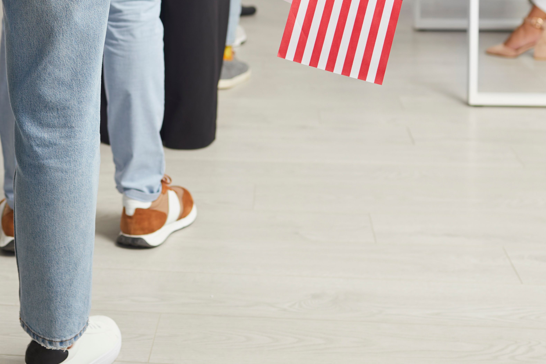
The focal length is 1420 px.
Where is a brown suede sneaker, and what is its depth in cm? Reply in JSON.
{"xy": [156, 216], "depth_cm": 286.1}
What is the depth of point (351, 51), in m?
2.60
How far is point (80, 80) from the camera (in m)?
2.20
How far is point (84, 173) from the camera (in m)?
2.25
